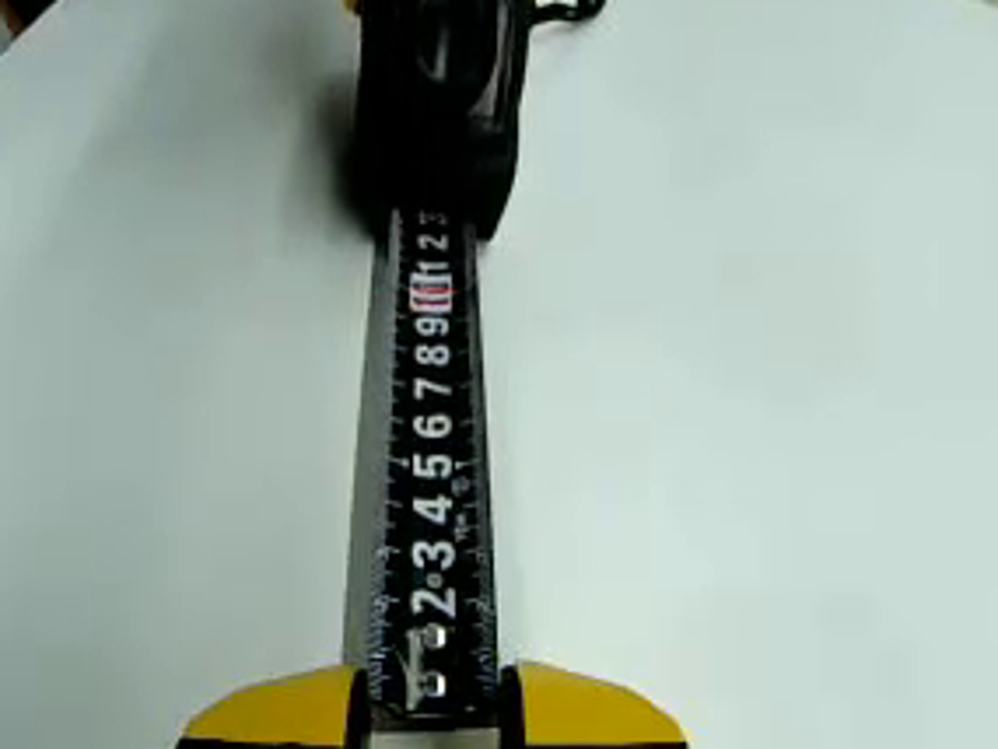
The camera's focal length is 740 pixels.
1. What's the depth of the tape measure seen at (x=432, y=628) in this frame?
roughly 0.119 m
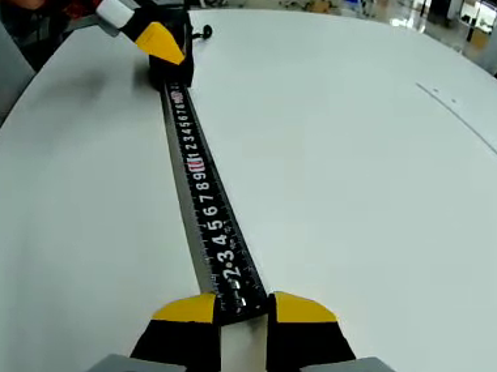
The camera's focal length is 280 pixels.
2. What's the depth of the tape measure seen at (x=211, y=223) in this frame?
roughly 0.143 m
